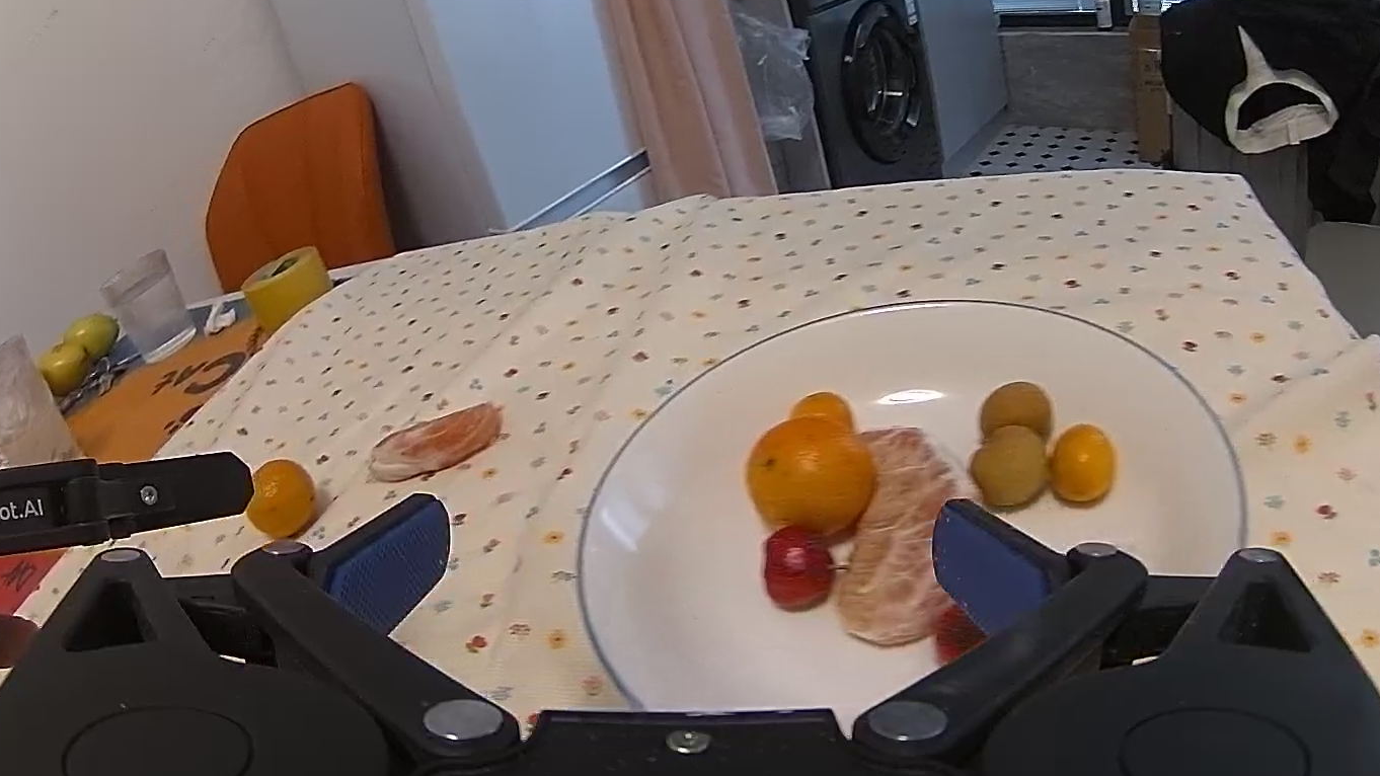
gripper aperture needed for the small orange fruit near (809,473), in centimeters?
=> 4.2 cm.
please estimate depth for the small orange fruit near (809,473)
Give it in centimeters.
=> 23.4 cm.
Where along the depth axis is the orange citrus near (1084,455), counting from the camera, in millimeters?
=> 218 mm.
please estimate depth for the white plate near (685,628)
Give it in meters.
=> 0.222 m.
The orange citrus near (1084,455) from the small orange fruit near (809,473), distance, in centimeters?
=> 9.1 cm.
